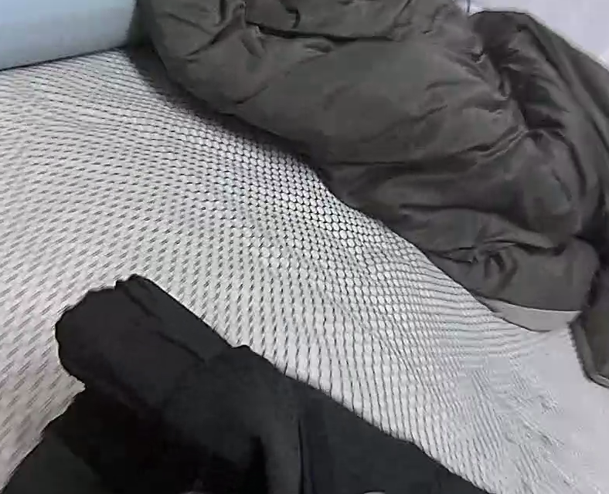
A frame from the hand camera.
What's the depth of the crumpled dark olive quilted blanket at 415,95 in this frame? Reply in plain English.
Somewhere near 19.7in.

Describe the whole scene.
A puffy, crumpled dark olive-grey item lies on a pale surface with a mesh-like pattern. Some black material fills the lower left, and part of a smooth light blue object shows in the top left corner.

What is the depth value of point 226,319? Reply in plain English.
Close to 13.3in.

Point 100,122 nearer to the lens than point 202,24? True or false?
True

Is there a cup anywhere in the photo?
No, there is no cup in view.

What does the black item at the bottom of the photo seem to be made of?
Fabric

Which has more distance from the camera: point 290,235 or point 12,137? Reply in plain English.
Point 290,235 is deeper.

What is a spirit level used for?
A spirit level is used to check whether a surface is perfectly horizontal or vertical.

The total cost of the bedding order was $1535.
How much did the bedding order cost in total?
$1535

